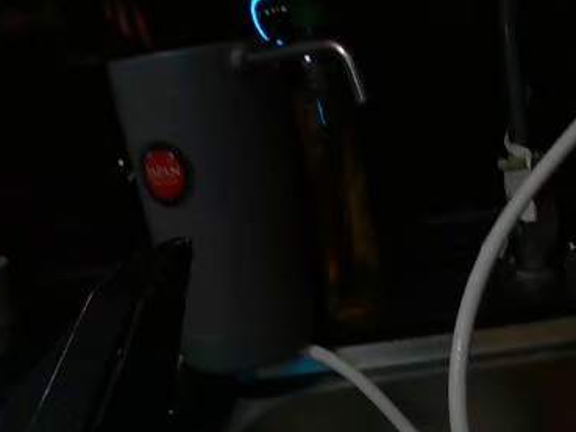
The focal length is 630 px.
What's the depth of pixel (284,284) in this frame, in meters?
0.484 m.
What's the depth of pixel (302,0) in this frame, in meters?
0.499 m.
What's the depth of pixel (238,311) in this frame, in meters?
0.473 m.
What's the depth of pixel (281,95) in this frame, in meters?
0.461 m.
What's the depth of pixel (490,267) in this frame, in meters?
0.392 m.
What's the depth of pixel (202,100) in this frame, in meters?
0.427 m.
